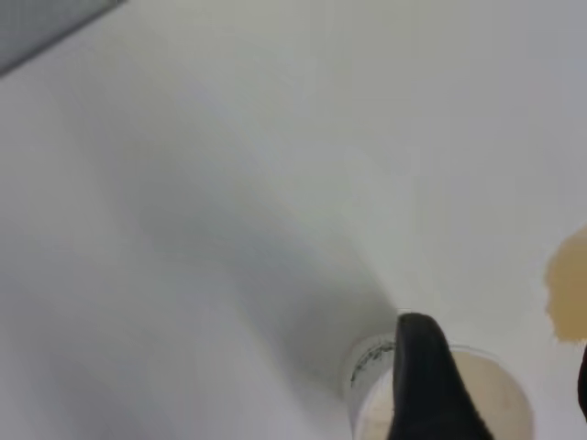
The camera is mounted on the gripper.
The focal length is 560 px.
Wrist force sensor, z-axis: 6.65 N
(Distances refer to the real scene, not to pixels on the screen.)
**Now find how far point (125, 122) is from point (327, 371).**
approx. 21.7 cm

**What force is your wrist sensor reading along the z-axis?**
My wrist sensor reads 6.65 N along the z-axis.

**At what distance from the camera does point (327, 371) appear?**
approx. 39.3 cm

**How far away from the viewer does point (519, 59) sit?**
approx. 39.0 cm

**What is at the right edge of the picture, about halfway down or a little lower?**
It is a flat-looking tan or yellowish patch with a rounded edge, partly cut off by the frame.

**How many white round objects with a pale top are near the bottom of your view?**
One

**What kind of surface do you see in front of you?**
A plain, pale grey-white surface

**What is the distance between the camera and the spot located at (568, 293)?**
approx. 39.7 cm

